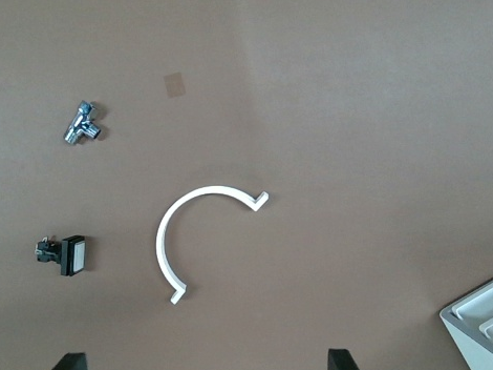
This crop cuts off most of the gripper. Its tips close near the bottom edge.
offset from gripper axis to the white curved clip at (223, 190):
left: 0.6 centimeters and up: 4.8 centimeters
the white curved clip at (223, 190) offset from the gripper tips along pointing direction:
39.4 centimeters
